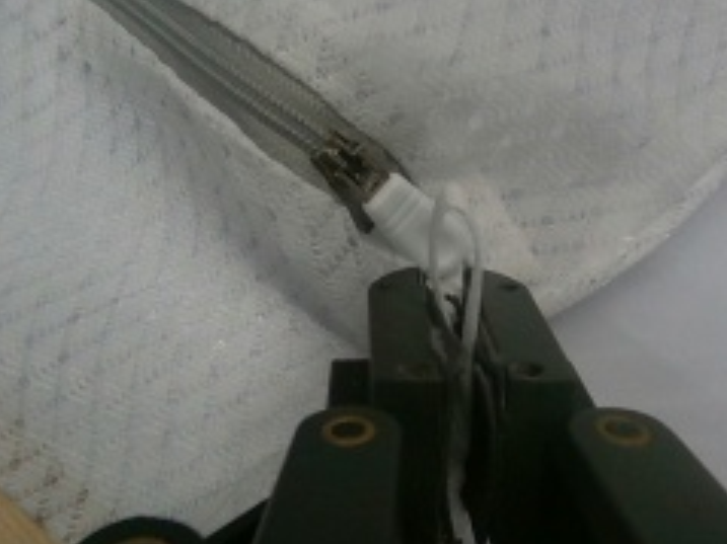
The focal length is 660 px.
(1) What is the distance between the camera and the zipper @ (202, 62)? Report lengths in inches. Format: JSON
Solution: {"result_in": 5.3}
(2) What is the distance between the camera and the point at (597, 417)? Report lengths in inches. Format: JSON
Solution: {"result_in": 2.8}
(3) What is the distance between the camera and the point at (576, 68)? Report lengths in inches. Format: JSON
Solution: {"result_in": 5.7}
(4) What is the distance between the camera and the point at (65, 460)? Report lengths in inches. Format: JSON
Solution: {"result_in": 4.1}
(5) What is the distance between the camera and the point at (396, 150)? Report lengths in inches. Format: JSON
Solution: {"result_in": 5.2}
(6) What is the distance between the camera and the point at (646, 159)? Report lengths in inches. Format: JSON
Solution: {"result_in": 5.2}
